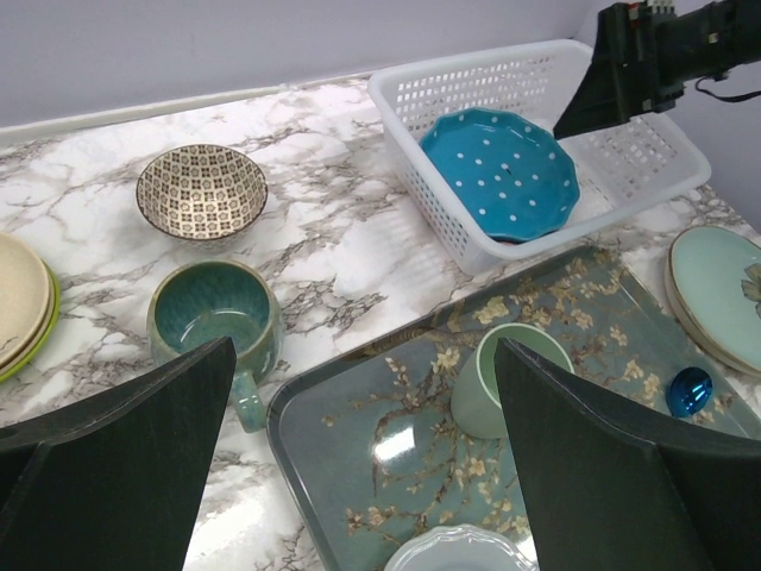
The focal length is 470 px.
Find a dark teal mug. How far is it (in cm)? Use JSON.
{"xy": [215, 315], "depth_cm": 41.6}
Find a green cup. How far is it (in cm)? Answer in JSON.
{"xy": [476, 402], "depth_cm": 35.6}
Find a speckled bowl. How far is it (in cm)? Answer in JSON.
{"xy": [200, 190], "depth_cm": 48.1}
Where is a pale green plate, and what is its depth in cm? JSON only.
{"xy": [721, 292], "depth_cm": 56.4}
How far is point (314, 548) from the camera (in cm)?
35.8
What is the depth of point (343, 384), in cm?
42.4
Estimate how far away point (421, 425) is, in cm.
41.8
